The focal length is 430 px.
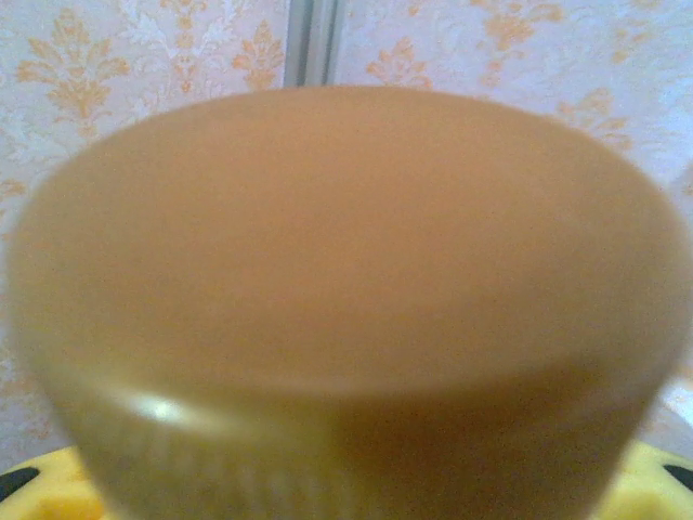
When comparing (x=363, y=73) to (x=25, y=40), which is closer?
(x=25, y=40)

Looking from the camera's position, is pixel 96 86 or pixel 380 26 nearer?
pixel 96 86

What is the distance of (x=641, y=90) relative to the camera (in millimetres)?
259

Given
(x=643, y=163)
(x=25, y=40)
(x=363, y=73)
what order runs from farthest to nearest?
(x=363, y=73)
(x=643, y=163)
(x=25, y=40)

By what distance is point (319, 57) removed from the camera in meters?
0.354

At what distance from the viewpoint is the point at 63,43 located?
0.716 feet

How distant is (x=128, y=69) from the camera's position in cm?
25.1

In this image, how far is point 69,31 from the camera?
218 mm

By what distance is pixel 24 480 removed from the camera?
0.064 metres

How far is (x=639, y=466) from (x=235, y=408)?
60mm

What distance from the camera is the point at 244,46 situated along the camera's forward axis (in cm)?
31.2

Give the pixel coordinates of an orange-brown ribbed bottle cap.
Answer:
(347, 303)

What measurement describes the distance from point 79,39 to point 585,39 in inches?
11.66

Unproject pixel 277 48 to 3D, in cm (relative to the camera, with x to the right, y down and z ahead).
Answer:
(-5.1, -17.1, 34.0)

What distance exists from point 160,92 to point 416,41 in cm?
19.0

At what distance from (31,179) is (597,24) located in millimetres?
345

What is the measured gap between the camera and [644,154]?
27.0 cm

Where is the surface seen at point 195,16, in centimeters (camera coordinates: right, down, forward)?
(-9.3, -15.6, 27.0)
